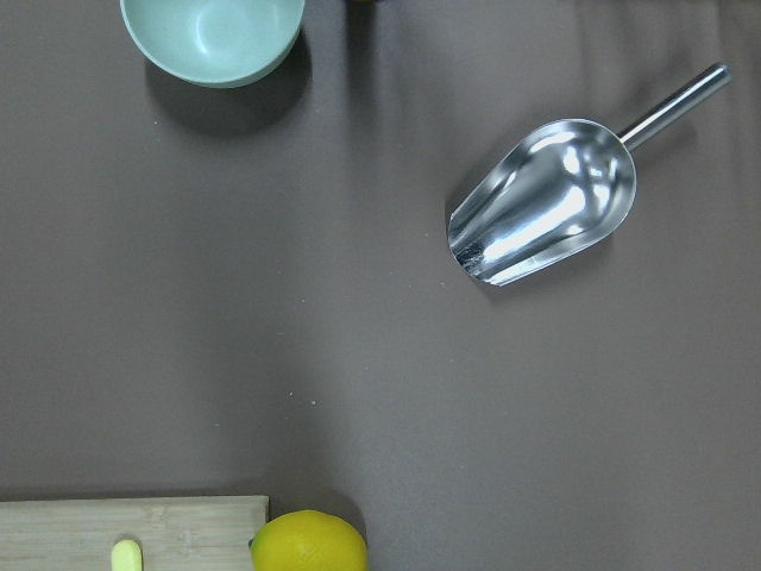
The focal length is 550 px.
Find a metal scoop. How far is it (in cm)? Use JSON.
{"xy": [559, 193], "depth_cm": 42.8}
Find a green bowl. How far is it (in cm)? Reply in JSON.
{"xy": [207, 42], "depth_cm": 44.4}
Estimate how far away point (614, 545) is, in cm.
44.9
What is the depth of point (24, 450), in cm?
44.2
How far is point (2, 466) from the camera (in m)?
0.441
